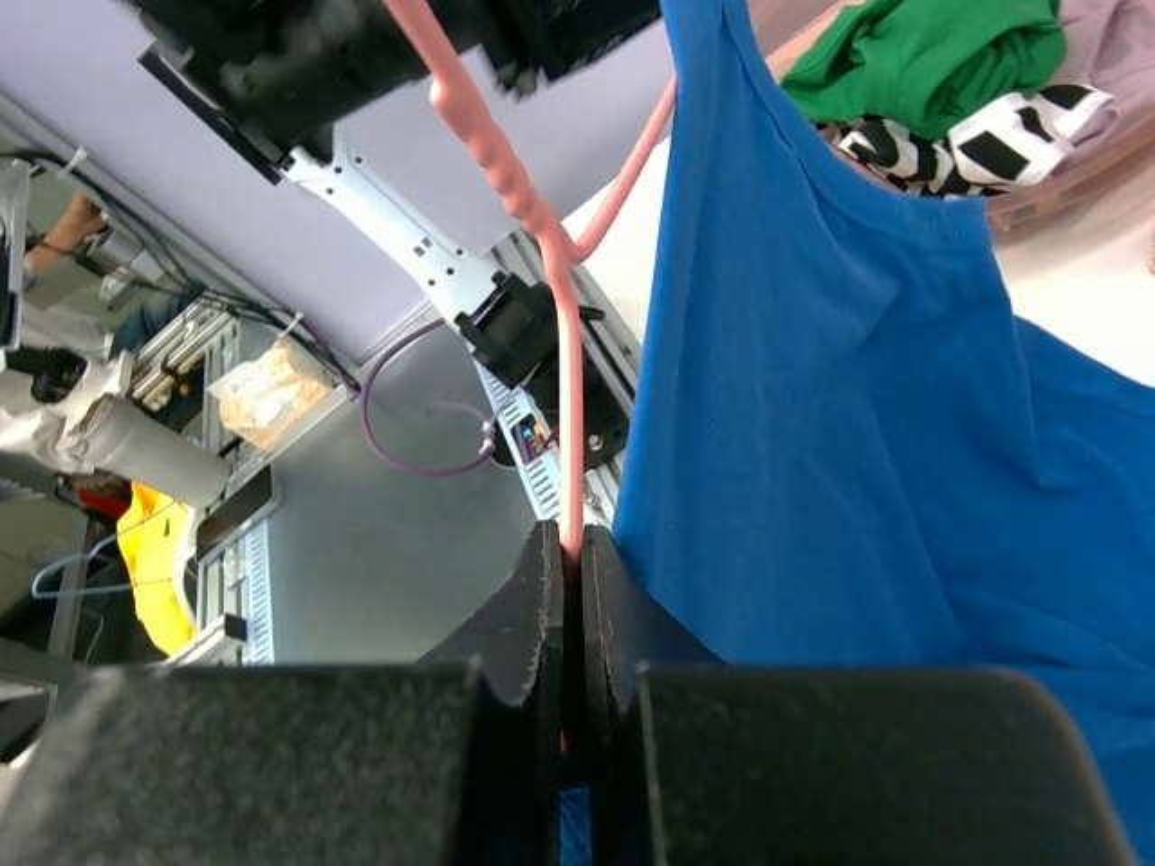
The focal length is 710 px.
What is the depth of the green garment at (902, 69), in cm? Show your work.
Actual size ≈ 19.0 cm
Endpoints: (791, 69), (1054, 69)
Apparent size = 1054 - 791 = 263 px
Distance from the camera = focal length × actual size / apparent size = 710 × 19.0 / 263 = 51.3 cm
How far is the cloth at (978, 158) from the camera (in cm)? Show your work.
Actual size ≈ 5.3 cm
Endpoints: (971, 116), (985, 194)
Apparent size = √((985 - 971)² + (194 - 116)²) = 79 px
Distance from the camera = focal length × actual size / apparent size = 710 × 5.3 / 79 = 47.6 cm
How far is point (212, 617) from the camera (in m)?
0.844
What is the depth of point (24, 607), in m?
2.557
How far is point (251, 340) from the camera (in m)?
1.153
